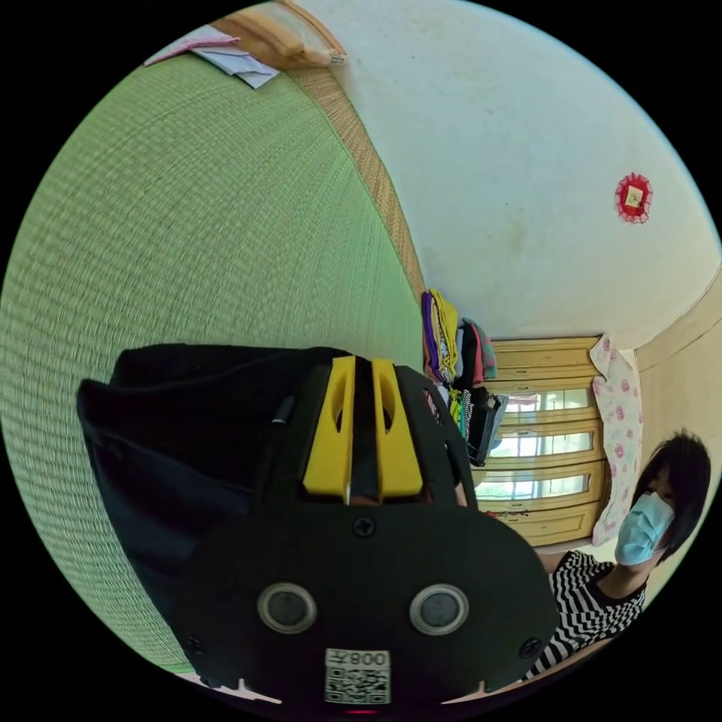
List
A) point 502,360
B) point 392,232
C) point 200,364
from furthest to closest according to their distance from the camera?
point 502,360
point 392,232
point 200,364

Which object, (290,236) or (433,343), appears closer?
(290,236)

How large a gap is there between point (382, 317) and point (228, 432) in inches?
18.02

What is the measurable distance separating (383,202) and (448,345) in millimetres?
753

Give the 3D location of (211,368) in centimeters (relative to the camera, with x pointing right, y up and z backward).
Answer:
(-11.7, -0.1, -13.9)

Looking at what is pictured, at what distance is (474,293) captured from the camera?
134.5cm

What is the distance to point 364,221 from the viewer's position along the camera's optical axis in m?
0.45

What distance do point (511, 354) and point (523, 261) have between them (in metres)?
1.17

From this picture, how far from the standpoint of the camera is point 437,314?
112.5 cm

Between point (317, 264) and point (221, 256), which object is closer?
point (221, 256)

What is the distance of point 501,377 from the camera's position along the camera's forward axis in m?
1.85

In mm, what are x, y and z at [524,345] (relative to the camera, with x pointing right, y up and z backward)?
(1661, 231, -1802)

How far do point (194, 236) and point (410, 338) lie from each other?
0.79 metres

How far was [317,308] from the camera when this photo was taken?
286 millimetres

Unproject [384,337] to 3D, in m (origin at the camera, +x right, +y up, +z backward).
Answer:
(0.056, 0.080, -0.548)

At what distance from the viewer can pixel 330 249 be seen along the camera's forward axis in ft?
1.04

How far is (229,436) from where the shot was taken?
0.470 ft

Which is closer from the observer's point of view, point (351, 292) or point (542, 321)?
point (351, 292)

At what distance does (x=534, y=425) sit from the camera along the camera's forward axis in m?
1.62

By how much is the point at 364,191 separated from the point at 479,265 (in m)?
0.95

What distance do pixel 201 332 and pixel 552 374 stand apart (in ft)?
8.21

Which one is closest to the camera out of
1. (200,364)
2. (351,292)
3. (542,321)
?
(200,364)

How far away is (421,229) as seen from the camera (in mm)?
908
